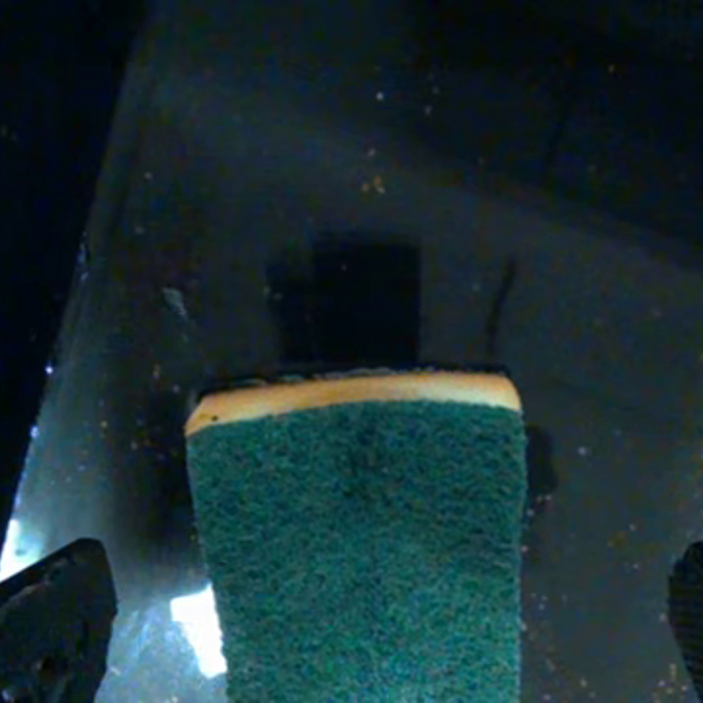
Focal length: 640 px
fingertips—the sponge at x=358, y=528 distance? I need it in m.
My estimate: 0.009 m.

